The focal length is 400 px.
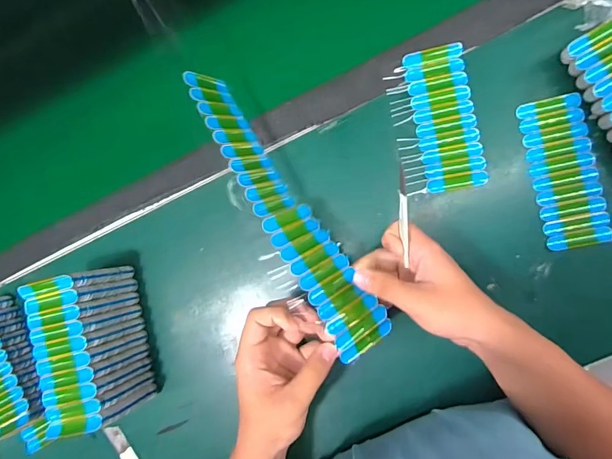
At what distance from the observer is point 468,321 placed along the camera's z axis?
12.91 inches

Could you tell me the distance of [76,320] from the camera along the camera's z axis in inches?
15.51

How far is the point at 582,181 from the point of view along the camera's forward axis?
0.416 m

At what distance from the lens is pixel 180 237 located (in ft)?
1.577

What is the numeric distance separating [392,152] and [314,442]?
0.332m

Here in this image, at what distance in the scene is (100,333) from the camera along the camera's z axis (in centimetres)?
41.4

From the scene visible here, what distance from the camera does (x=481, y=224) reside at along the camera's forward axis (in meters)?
0.427

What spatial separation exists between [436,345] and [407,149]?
0.213 m

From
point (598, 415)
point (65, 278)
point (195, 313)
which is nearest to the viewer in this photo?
point (598, 415)

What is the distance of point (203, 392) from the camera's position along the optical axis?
468 mm

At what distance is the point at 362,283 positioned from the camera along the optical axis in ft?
1.182

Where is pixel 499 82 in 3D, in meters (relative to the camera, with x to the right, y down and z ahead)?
(0.205, -0.156, 0.428)

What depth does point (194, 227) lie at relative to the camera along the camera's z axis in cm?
47.9

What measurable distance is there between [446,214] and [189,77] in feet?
0.967

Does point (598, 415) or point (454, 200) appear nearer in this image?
point (598, 415)

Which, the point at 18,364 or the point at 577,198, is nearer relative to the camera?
the point at 577,198

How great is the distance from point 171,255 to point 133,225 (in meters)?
0.061

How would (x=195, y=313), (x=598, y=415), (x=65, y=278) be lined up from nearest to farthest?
(x=598, y=415), (x=65, y=278), (x=195, y=313)

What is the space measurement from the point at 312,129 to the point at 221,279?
0.665 ft

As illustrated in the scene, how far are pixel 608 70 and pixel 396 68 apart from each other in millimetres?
201

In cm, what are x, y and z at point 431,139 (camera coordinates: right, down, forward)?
(13.6, -9.7, 43.8)

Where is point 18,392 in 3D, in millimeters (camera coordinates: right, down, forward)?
(-326, 184, 459)
